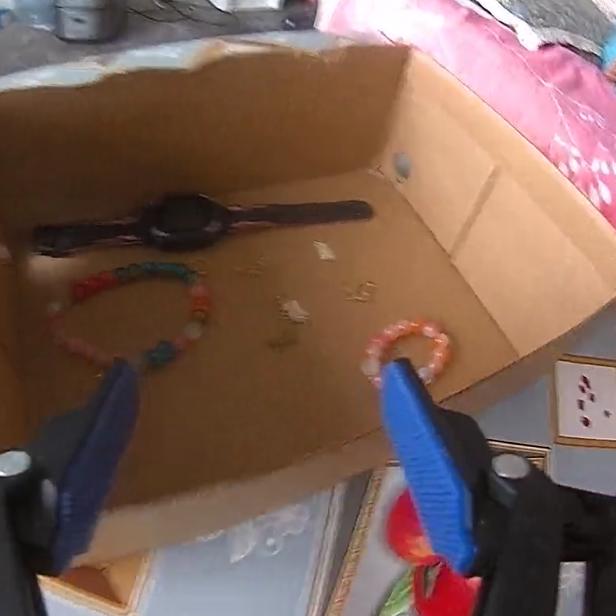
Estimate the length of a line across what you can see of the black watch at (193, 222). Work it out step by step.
Actual size ≈ 23.6 cm
Opposite edges: (36, 229), (372, 215)
Size in the image = sqrt((372 - 36)^2 + (229 - 215)^2) = 336 px
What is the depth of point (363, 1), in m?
0.697
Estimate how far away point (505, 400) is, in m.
0.263
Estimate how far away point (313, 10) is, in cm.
190.1
